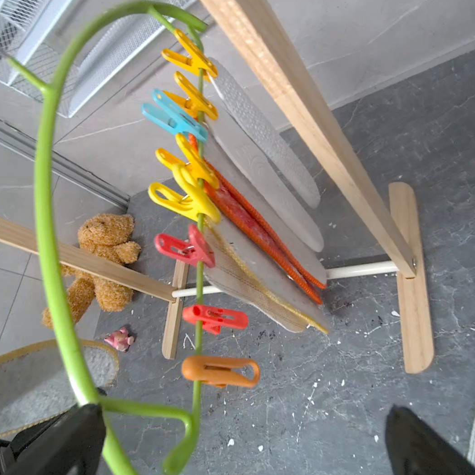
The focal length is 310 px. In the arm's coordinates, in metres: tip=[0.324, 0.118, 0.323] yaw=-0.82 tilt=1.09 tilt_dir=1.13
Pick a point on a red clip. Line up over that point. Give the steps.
Red clip: pixel (217, 318)
Spot straight below the gripper: (426, 426)
Offset right in the image: about -0.076 m
Offset up in the image: about 0.060 m
Image right, in the arm's axes = (cos(yaw), sin(yaw)) = (cos(-0.82), sin(-0.82)) = (0.682, -0.731)
Image up, in the arm's axes = (-sin(yaw), cos(yaw)) = (0.731, 0.682)
Move = offset right * image right + offset up * image up = -0.076 * (0.682, -0.731) + 0.060 * (0.731, 0.682) = (-0.008, 0.096) m
Goal = tip + move = (0.324, 0.118) + (-0.008, 0.096) = (0.316, 0.214) m
Distance to move = sqrt((-0.008)^2 + 0.096^2) = 0.096 m
Already lined up (within 0.02 m)? 0.096 >= 0.02, so no
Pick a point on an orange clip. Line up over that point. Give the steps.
Orange clip: pixel (202, 368)
Spot straight below the gripper: (426, 426)
Offset right in the image: about -0.077 m
Offset up in the image: about 0.028 m
Image right, in the arm's axes = (cos(yaw), sin(yaw)) = (cos(-0.82), sin(-0.82)) = (0.682, -0.731)
Image up, in the arm's axes = (-sin(yaw), cos(yaw)) = (0.731, 0.682)
Move = offset right * image right + offset up * image up = -0.077 * (0.682, -0.731) + 0.028 * (0.731, 0.682) = (-0.032, 0.075) m
Goal = tip + move = (0.324, 0.118) + (-0.032, 0.075) = (0.292, 0.193) m
Distance to move = sqrt((-0.032)^2 + 0.075^2) = 0.082 m
Already lined up (within 0.02 m)? 0.082 >= 0.02, so no
